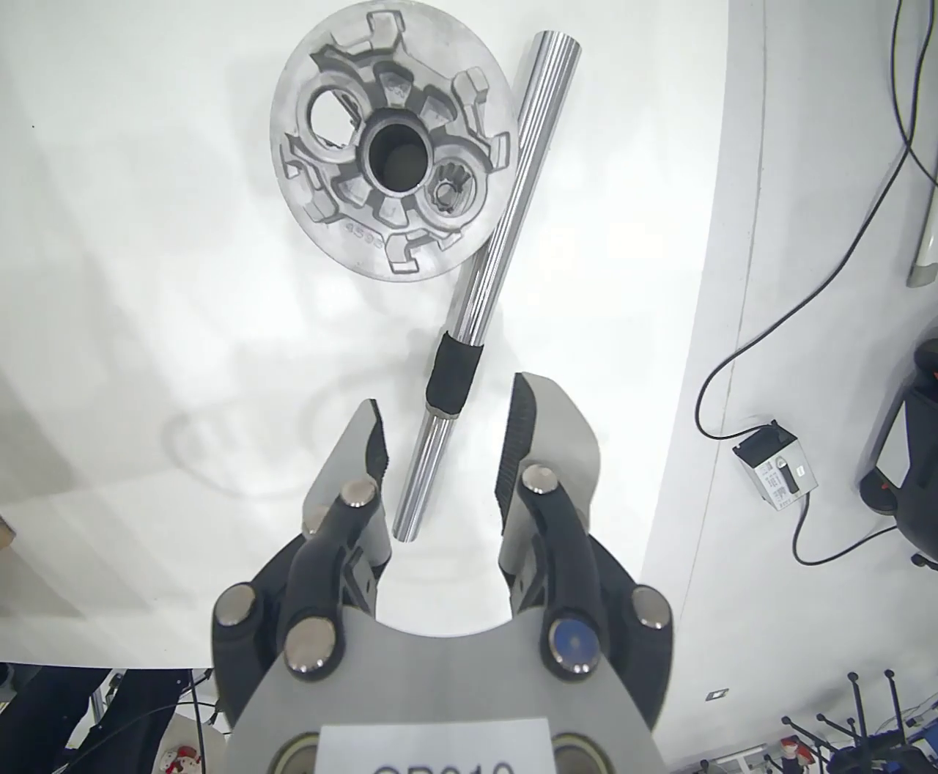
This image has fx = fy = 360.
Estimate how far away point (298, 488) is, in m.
0.204
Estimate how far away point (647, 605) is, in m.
0.067
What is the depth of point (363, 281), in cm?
15.1
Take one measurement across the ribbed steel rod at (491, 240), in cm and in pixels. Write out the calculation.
Physical size ≈ 23.5 cm
Edge pixels: (395, 534), (560, 32)
Size in pixels = √((560 − 395)² + (534 − 32)²) = 528 px
